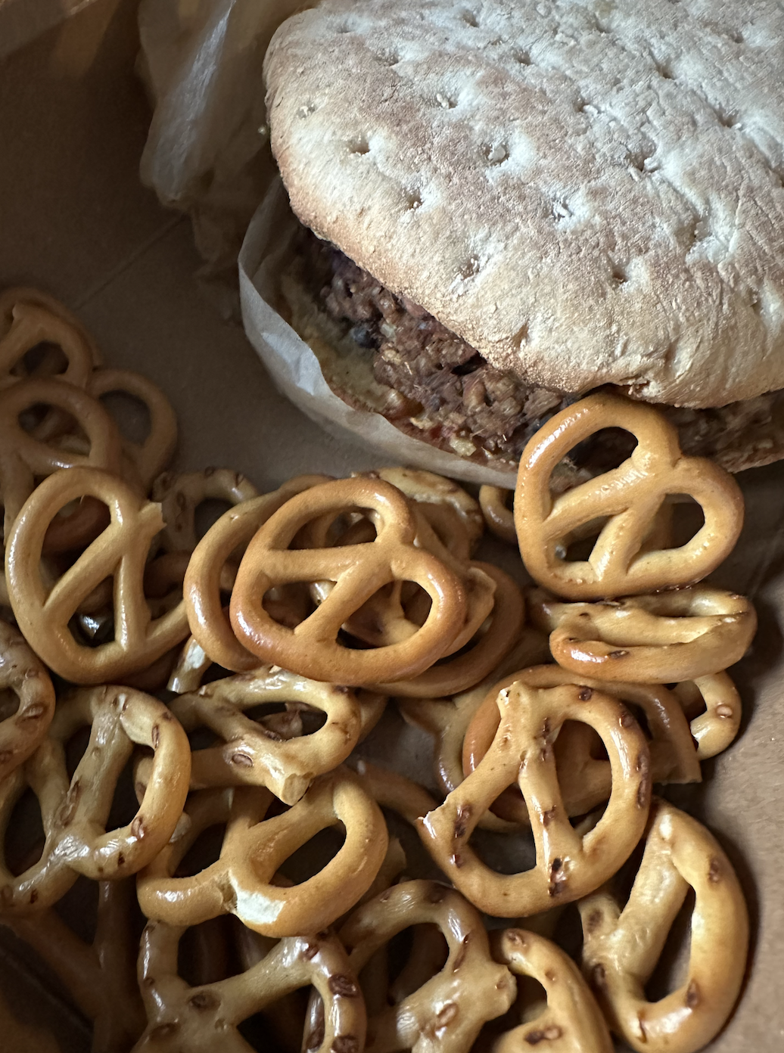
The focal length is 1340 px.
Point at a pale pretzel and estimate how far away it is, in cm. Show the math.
Pixel: (266, 857)
Edge pixels: (139, 897), (386, 827)
Apparent size = sqrt((386 - 139)^2 + (897 - 827)^2) = 257 px
Real size ≈ 4.6 cm
Depth = focal length * real size / apparent size = 1340 * 4.6 / 257 = 24.0 cm
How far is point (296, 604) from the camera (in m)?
0.271
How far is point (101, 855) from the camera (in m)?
0.242
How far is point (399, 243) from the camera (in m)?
0.240
